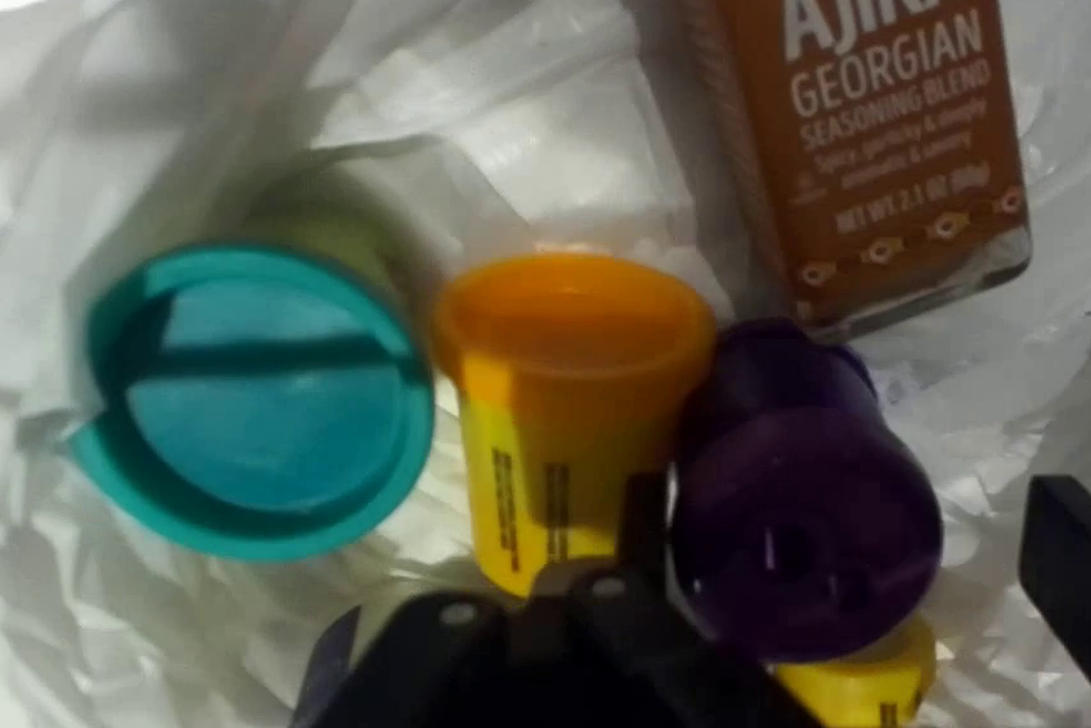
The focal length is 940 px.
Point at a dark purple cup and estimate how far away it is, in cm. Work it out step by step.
Position in the image: (808, 520)
Opposite edges: (712, 371), (867, 644)
Span in the image = sqrt((867 - 712)^2 + (644 - 371)^2) = 314 px
Actual span ≈ 5.4 cm
Depth = focal length * actual span / span in the image = 940 * 5.4 / 314 = 16.2 cm
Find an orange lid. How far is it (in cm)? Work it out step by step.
Position in the image: (569, 330)
Opposite edges: (433, 325), (713, 344)
Span in the image = sqrt((713 - 433)^2 + (344 - 325)^2) = 281 px
Actual span ≈ 4.8 cm
Depth = focal length * actual span / span in the image = 940 * 4.8 / 281 = 16.1 cm
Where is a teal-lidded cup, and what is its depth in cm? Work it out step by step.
Position in the image: (251, 445)
Opposite edges: (70, 448), (423, 346)
Span in the image = sqrt((423 - 70)^2 + (448 - 346)^2) = 367 px
Actual span ≈ 5.2 cm
Depth = focal length * actual span / span in the image = 940 * 5.2 / 367 = 13.3 cm
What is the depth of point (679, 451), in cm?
16.5
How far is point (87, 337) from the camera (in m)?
0.130
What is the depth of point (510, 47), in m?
0.164
